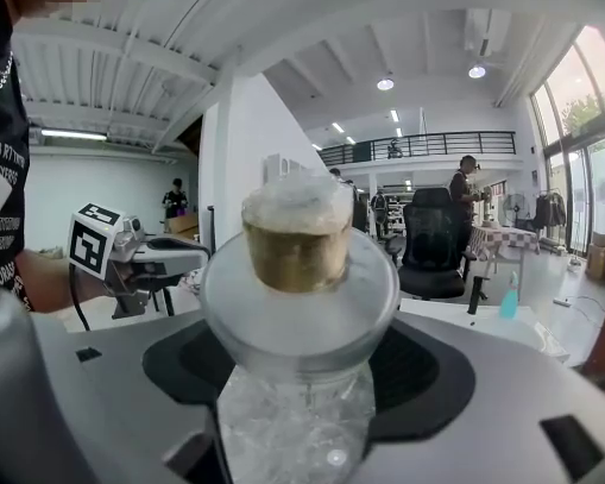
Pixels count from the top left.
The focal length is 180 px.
Comparing how far the point at (341, 57) and the point at (320, 93) are from the camera, the farther is the point at (320, 93).
The point at (394, 180) and the point at (292, 126) differ in depth, and the closer of them is the point at (292, 126).
Comparing the point at (361, 163) and the point at (240, 196), the smaller distance from the camera belongs to the point at (240, 196).
The depth of the point at (420, 107) is 4.7 metres.
